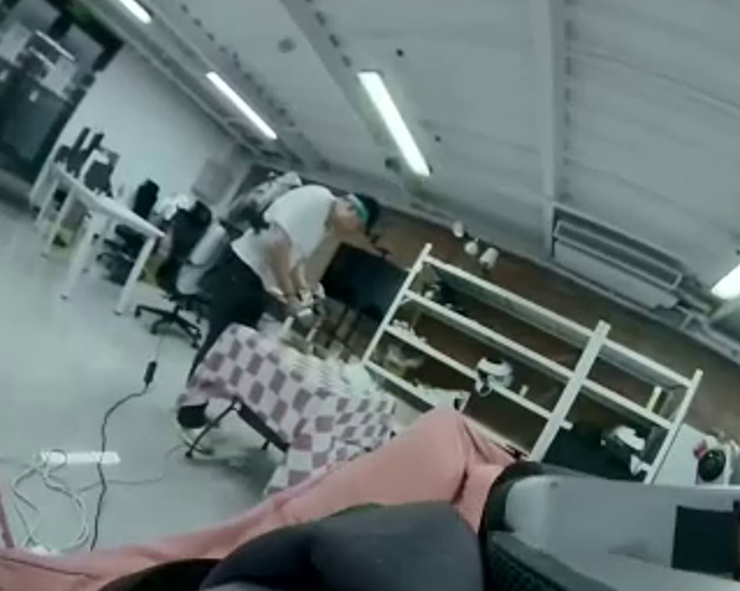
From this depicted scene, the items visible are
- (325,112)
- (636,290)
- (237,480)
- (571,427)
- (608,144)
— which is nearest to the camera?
(237,480)

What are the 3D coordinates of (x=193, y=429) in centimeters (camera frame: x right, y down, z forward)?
(-96.4, 67.1, 176.9)

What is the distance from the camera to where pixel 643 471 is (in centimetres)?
211.0

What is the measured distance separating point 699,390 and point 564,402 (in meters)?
1.679

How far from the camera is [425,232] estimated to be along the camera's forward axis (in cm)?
454.6

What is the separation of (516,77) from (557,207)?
4.185ft

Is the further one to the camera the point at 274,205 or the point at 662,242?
the point at 662,242

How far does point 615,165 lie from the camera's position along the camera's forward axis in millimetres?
2207

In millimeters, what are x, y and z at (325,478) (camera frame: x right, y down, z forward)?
(-74, 261, 475)

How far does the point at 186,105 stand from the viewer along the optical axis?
15.715 ft

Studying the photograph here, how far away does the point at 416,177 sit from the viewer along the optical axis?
4506 millimetres

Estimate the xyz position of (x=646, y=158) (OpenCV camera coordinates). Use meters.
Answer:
(1.837, -1.058, 1.934)

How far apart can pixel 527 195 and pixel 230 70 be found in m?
3.861

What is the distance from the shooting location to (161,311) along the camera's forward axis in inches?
125.20

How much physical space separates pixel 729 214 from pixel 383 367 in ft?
10.980

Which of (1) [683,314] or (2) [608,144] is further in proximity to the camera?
(1) [683,314]

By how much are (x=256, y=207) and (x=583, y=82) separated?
205.6 cm

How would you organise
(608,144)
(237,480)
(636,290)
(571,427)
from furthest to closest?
(636,290) > (571,427) > (608,144) > (237,480)

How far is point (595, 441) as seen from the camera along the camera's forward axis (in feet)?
7.090

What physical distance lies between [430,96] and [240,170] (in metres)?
3.794

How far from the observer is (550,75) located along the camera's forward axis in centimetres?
176.1

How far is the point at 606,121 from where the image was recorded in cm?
194.9

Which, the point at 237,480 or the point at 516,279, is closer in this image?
the point at 237,480
